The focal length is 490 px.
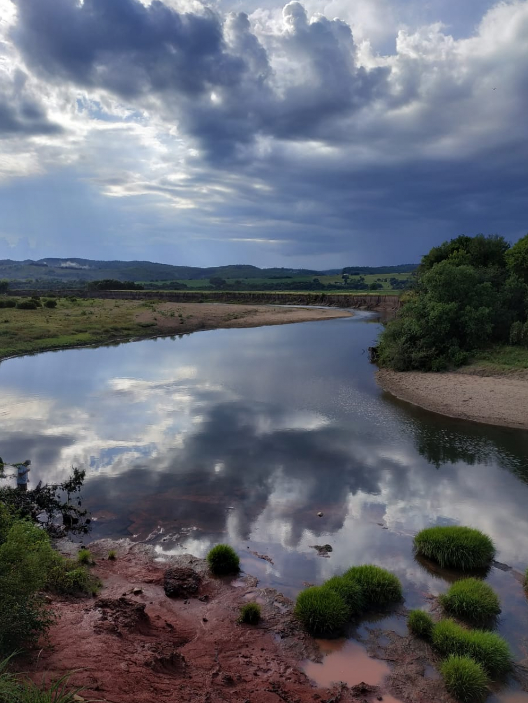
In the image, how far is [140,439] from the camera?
2192 cm

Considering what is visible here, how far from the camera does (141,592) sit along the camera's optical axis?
35.1 feet

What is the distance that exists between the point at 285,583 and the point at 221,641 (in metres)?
2.56

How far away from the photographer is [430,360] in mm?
35847

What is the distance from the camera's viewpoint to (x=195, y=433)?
22.9 metres

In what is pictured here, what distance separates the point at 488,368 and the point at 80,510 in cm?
2722

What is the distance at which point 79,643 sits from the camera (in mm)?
8044

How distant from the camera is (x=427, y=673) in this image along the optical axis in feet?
28.5

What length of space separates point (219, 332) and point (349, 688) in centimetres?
6201

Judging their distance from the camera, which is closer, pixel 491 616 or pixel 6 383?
pixel 491 616

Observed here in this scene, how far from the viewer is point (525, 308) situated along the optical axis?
38263mm

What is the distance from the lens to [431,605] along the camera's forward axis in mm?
10774

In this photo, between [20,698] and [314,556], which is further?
[314,556]

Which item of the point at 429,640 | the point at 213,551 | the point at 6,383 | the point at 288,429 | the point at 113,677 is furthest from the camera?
the point at 6,383

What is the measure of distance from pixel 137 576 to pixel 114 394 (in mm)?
20703

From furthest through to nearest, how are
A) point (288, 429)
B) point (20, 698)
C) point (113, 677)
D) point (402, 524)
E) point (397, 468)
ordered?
point (288, 429)
point (397, 468)
point (402, 524)
point (113, 677)
point (20, 698)

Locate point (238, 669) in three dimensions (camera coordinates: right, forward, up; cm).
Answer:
(-44, 839, -542)

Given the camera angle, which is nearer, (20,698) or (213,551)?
(20,698)

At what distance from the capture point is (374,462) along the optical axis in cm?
1955

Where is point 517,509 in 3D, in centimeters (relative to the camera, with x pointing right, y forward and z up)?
(812, 1566, -506)

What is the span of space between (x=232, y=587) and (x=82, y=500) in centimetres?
686

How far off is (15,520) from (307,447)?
13.8 meters

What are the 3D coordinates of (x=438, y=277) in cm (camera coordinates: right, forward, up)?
(1372, 3845, 583)
